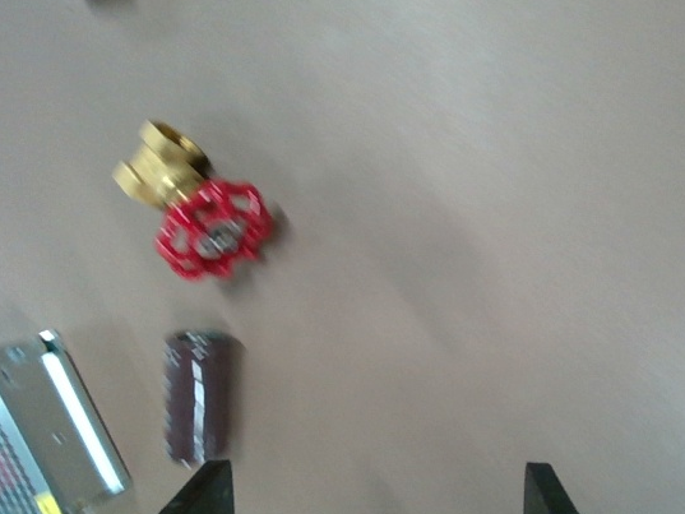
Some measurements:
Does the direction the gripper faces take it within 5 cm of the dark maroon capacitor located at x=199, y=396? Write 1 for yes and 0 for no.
0
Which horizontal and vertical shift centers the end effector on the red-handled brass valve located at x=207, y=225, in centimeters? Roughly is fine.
Left by 7 cm, up by 9 cm.
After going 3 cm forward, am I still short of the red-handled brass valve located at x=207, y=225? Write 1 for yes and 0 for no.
1
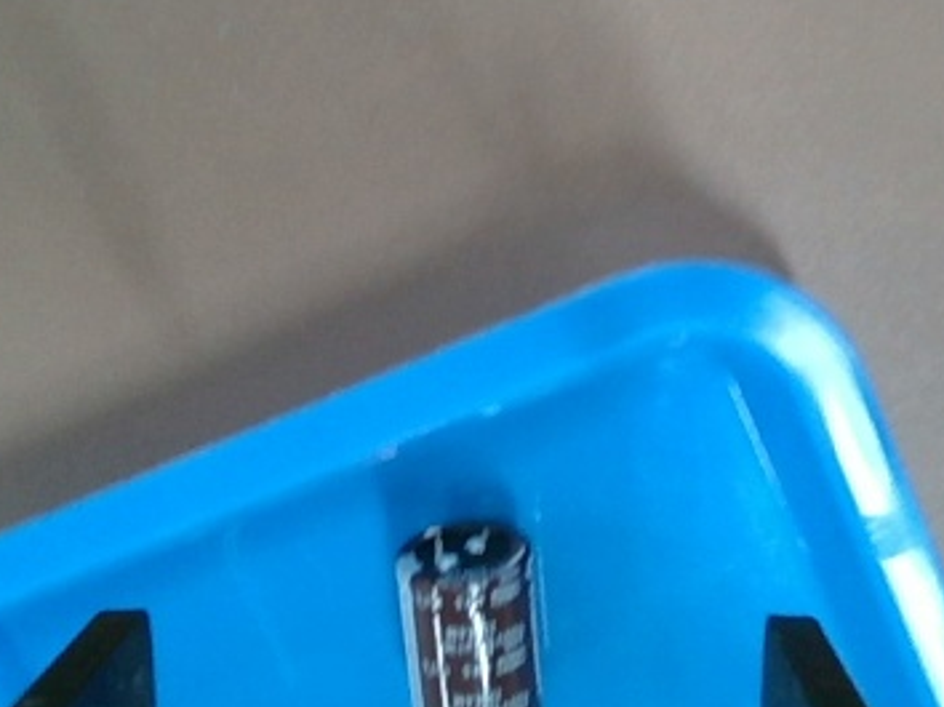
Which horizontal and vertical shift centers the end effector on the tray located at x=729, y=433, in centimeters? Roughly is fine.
Right by 6 cm, up by 2 cm.
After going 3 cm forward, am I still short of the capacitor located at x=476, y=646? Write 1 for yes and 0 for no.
1
